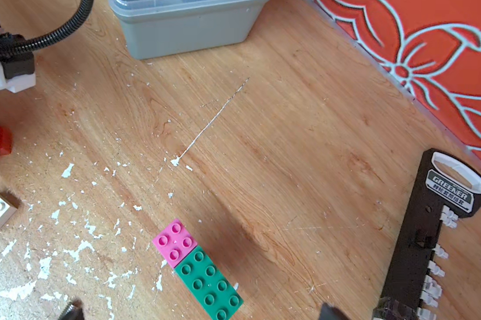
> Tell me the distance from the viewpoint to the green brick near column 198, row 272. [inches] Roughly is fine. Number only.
11
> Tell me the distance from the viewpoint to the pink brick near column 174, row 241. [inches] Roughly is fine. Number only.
11
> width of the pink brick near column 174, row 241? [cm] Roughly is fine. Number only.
3
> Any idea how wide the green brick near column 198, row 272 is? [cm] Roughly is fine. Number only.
3
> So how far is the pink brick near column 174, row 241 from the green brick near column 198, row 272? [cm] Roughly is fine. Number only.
3
